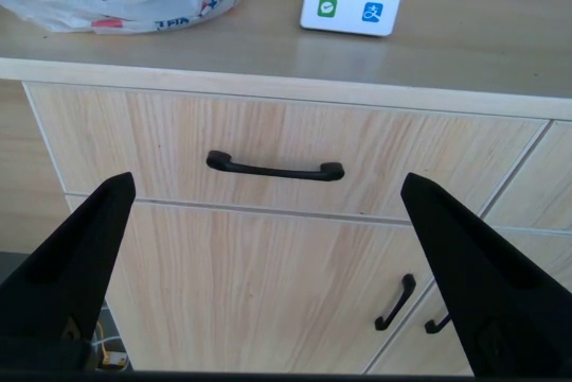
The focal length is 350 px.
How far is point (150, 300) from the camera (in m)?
0.496
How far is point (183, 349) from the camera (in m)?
0.601
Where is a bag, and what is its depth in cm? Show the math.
Position in the image: (101, 16)
Edges: (20, 16), (214, 16)
Apparent span = 214 - 20 = 194 px
Actual span ~ 17.6 cm
Distance from the camera = focal length * actual span / apparent span = 350 * 17.6 / 194 = 31.8 cm
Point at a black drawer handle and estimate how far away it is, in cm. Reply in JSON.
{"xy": [383, 323], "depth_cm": 47.7}
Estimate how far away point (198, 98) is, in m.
0.276
